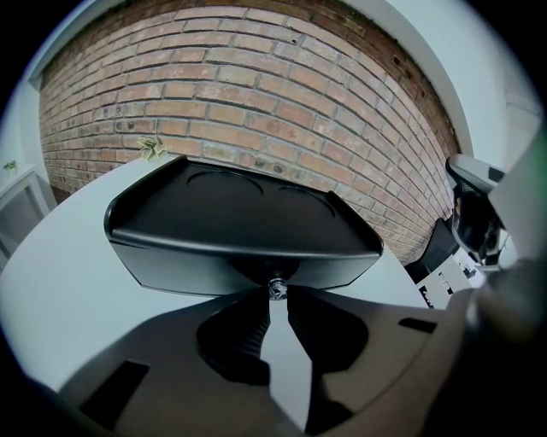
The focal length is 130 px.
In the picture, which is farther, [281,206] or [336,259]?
[281,206]

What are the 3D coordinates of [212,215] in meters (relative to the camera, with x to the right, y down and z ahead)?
(-0.053, -0.004, 0.101)

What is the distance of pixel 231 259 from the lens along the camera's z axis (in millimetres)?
90

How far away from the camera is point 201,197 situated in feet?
0.36

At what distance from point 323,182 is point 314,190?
0.27 metres

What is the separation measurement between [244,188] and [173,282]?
122 mm

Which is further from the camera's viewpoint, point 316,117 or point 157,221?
point 316,117

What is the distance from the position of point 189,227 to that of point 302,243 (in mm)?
93

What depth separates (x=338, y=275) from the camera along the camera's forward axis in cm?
12.9

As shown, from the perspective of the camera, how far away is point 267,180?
168mm

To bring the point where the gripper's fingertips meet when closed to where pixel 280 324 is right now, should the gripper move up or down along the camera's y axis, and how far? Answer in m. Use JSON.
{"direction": "down", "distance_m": 0.054}

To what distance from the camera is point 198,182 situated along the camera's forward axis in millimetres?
124

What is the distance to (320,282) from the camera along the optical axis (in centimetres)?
13.0

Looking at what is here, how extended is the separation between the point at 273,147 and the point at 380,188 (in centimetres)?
48.1

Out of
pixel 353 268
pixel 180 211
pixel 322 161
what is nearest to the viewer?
pixel 180 211

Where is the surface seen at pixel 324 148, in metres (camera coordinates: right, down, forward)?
(0.155, -0.231, 0.368)

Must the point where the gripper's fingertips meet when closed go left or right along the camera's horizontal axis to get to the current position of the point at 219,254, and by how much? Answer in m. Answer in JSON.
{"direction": "left", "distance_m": 0.049}

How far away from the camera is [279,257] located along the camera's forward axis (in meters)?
0.10

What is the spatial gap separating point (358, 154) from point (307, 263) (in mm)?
467

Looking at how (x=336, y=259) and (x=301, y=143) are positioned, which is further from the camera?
(x=301, y=143)

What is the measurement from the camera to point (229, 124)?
30.7 centimetres

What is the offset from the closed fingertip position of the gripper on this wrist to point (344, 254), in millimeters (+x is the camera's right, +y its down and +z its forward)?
(57, -20, 2)

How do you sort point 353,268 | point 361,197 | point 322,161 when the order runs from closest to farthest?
1. point 353,268
2. point 322,161
3. point 361,197

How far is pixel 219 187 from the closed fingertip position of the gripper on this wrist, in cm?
11.2

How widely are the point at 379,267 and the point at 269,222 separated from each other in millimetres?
265

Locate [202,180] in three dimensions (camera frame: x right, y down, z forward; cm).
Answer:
(-8.1, -4.3, 12.7)

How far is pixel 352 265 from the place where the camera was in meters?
0.12
